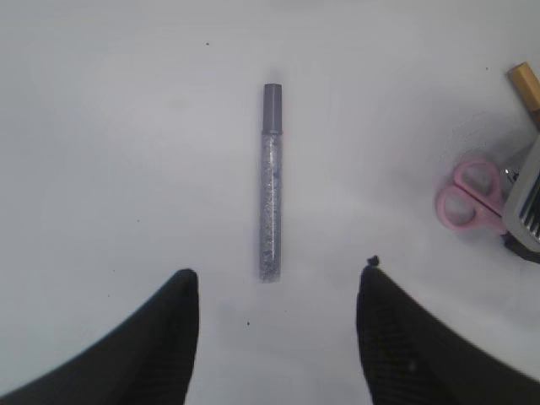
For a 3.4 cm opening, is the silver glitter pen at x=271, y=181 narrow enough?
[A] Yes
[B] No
A
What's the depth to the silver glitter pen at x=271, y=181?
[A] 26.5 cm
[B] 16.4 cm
A
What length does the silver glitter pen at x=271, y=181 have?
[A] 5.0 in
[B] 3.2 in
A
